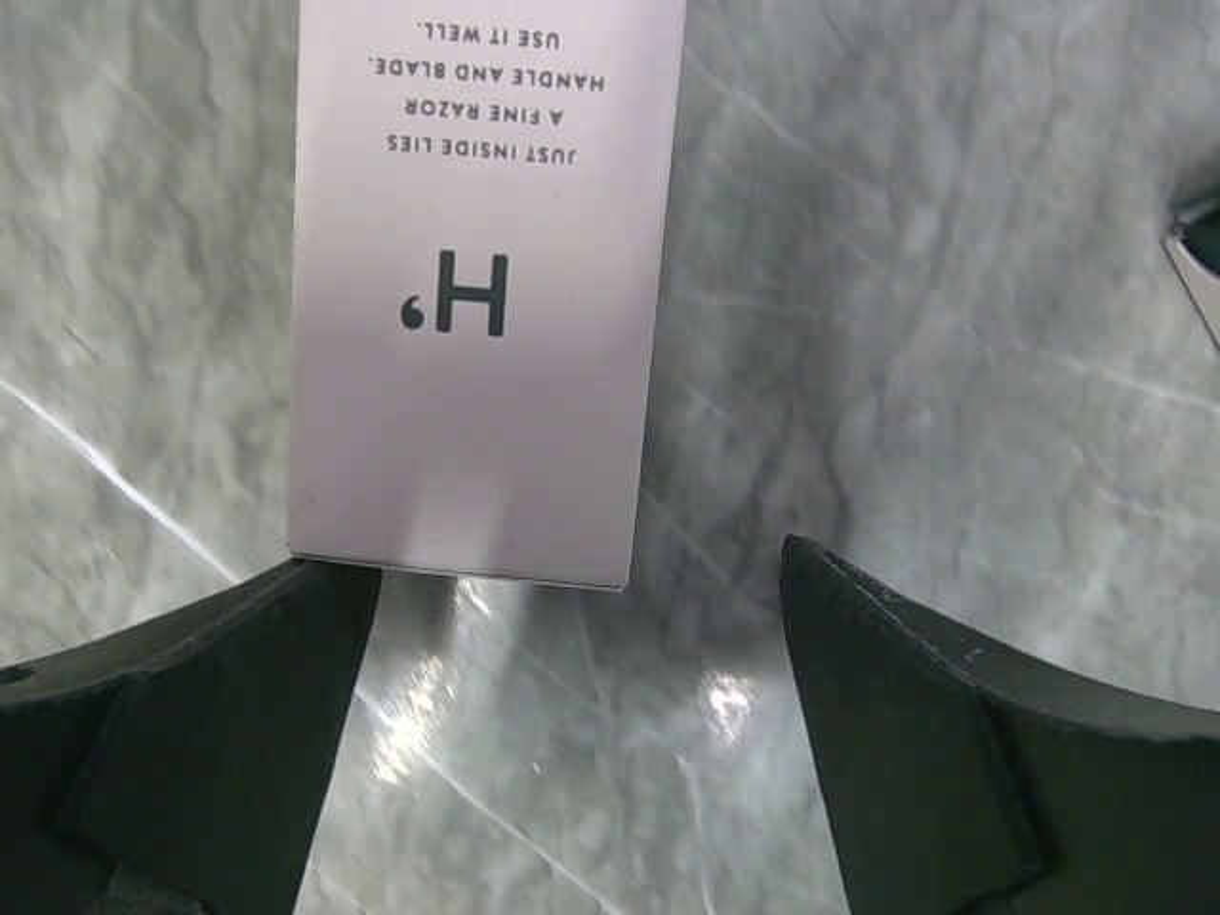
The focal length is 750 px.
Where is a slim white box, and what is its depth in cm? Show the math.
Position in the image: (485, 143)
Edges: (295, 282), (657, 295)
Apparent span = sqrt((657 - 295)^2 + (295 - 282)^2) = 362 px
Physical span ≈ 5.4 cm
Distance from the camera = focal length * physical span / apparent span = 750 * 5.4 / 362 = 11.2 cm
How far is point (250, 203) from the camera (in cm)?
14.4
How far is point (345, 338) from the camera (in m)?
0.11
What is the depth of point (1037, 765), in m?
0.06
